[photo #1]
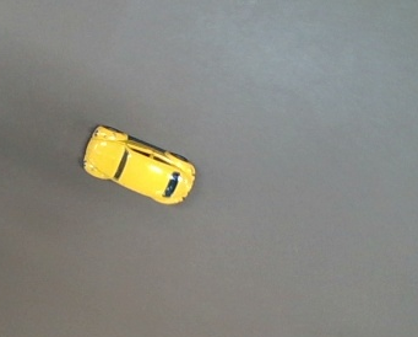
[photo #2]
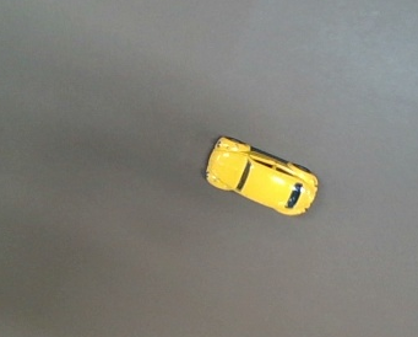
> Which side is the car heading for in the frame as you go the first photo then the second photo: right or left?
right
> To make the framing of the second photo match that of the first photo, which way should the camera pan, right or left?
right
